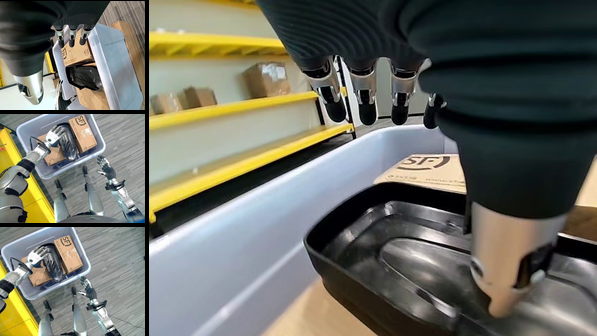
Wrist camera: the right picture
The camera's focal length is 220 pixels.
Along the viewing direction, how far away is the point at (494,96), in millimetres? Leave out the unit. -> 49
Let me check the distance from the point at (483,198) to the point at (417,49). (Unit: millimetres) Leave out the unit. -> 46
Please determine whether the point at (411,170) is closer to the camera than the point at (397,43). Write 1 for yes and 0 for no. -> 0
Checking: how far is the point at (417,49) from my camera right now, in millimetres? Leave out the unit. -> 59
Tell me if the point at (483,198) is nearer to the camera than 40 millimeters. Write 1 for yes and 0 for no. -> 0
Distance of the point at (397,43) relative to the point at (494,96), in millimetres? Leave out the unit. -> 38
